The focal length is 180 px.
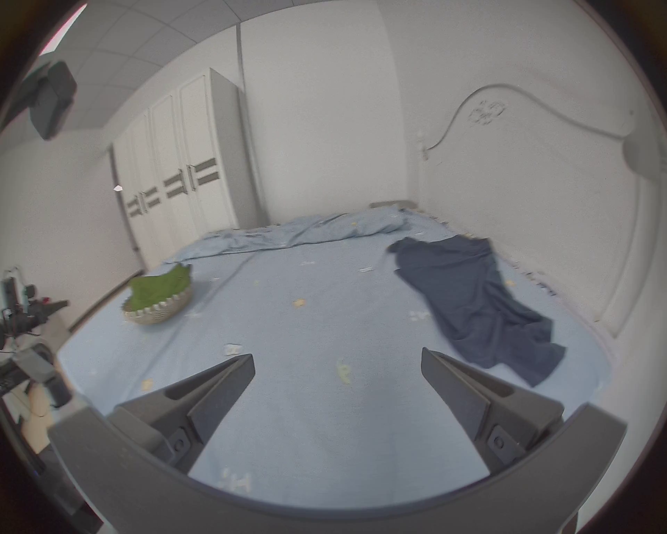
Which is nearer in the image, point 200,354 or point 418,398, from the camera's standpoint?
point 418,398

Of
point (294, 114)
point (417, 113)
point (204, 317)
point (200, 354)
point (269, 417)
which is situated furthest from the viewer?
point (294, 114)

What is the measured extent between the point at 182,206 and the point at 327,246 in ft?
5.161

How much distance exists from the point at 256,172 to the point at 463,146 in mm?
1812

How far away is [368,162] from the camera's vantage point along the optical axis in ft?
5.330

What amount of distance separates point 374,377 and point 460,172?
3.217ft

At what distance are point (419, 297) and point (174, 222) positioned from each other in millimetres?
2136

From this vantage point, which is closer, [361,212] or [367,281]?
[367,281]

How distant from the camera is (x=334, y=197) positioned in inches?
70.81

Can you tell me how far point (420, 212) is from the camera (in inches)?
44.92

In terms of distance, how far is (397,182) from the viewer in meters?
1.693

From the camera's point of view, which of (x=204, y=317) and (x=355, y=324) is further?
(x=204, y=317)

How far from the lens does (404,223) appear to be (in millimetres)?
881

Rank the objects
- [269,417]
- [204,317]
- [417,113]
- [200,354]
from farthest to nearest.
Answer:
[417,113] > [204,317] > [200,354] > [269,417]

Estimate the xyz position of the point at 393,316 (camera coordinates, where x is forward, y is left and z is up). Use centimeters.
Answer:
(38.2, -13.5, -10.7)

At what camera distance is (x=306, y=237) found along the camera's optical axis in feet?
2.943

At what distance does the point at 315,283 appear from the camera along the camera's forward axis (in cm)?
54.8

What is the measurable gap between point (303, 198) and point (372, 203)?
73.1 centimetres

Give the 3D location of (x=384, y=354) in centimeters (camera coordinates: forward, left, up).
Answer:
(29.9, -9.3, -15.5)

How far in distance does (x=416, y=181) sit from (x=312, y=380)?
169.3 centimetres

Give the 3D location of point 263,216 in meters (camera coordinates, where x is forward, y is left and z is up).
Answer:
(1.891, 0.770, 0.572)

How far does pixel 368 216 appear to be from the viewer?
3.124ft

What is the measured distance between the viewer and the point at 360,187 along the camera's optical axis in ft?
5.705
